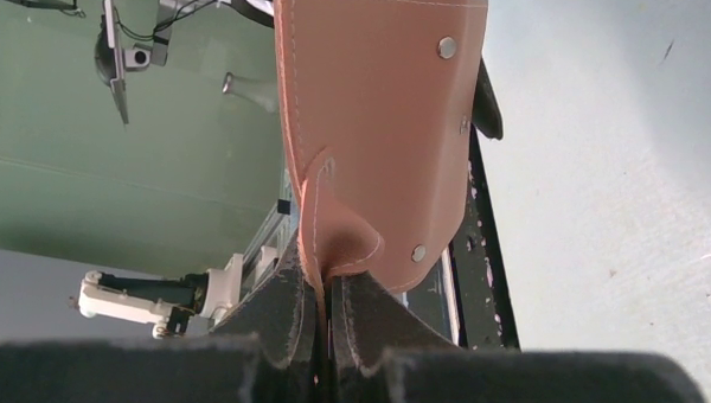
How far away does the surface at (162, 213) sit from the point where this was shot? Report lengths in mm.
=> Around 1899 mm.
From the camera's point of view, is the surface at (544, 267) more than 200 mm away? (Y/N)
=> Y
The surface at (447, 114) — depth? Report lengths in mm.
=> Looks like 128 mm.
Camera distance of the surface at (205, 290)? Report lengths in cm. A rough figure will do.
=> I'd estimate 113 cm.
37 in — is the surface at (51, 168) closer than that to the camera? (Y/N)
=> N
